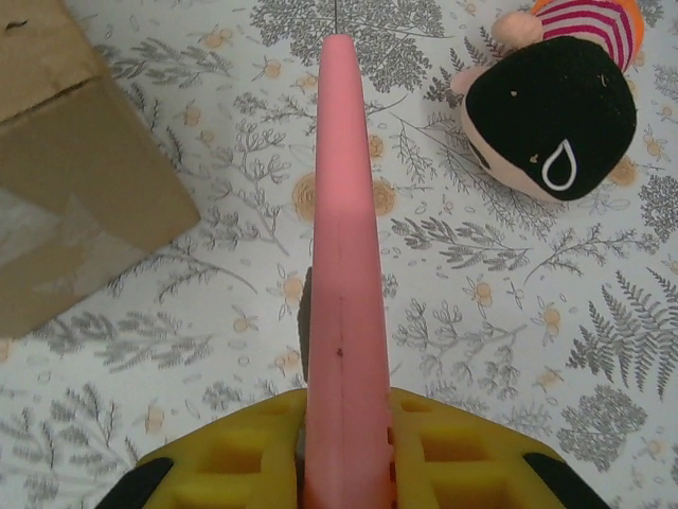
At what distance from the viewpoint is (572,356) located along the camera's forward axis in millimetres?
308

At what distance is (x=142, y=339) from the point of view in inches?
10.20

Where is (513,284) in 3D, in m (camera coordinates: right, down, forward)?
(0.129, 0.023, 0.310)

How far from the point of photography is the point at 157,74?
0.292 metres

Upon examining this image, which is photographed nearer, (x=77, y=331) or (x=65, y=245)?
(x=65, y=245)

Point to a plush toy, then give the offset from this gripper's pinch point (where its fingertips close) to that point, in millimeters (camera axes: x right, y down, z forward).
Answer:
(551, 101), offset (121, -125, 146)

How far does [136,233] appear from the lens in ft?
0.725

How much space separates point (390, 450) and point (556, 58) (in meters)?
0.266

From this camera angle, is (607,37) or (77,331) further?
(607,37)

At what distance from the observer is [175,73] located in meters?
0.294

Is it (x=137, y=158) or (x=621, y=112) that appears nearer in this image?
(x=137, y=158)

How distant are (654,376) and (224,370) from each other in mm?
322

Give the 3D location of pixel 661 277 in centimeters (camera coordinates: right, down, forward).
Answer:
(26.1, 1.9, 33.4)

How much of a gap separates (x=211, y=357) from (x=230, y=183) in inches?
4.62

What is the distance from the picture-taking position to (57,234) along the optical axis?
17.1 cm

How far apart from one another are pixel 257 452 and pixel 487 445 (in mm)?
39

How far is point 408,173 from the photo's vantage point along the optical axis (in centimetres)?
31.2

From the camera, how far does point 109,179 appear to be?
162 mm
